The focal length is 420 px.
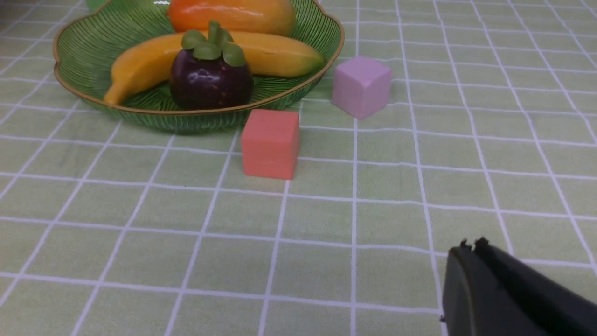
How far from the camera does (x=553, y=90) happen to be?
387 mm

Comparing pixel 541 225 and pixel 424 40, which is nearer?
pixel 541 225

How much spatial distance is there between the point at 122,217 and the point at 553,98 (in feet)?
1.203

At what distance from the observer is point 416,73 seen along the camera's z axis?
1.338 ft

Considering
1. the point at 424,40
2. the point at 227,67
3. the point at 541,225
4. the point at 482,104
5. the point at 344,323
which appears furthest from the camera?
the point at 424,40

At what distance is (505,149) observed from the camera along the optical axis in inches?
12.94

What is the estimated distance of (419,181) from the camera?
302 millimetres

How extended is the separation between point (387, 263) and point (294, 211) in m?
0.070

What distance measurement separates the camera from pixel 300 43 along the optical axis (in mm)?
379

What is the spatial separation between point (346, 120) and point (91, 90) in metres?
0.216

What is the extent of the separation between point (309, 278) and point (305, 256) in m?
0.015

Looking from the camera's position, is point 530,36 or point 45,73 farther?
point 530,36

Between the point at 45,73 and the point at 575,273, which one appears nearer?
the point at 575,273

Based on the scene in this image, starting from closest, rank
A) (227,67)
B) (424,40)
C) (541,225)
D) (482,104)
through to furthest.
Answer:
(541,225) → (227,67) → (482,104) → (424,40)

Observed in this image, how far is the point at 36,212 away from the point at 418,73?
33.4 cm

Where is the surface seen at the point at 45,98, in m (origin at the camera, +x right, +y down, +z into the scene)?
(-0.230, -0.068, 0.373)

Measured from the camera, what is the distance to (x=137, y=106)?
355 mm

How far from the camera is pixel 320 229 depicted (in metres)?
0.270

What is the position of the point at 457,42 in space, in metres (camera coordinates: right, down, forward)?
(0.159, -0.141, 0.451)

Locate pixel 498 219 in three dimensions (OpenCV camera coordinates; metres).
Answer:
(0.125, 0.028, 0.278)

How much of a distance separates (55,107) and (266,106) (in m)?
0.191

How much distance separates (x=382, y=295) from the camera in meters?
0.237

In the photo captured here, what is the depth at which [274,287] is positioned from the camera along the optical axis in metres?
0.240
